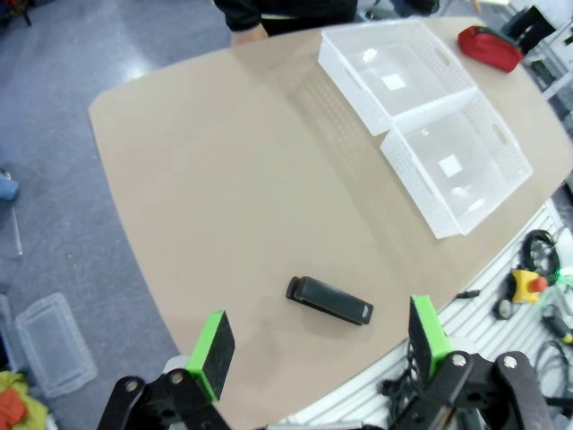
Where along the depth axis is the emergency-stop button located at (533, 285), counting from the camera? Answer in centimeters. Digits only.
61.3

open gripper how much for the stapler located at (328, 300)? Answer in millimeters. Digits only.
35

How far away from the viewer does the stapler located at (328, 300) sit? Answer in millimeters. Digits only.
411

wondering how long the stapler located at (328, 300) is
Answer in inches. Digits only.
4.7

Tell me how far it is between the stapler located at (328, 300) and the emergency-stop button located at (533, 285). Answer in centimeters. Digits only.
57.7

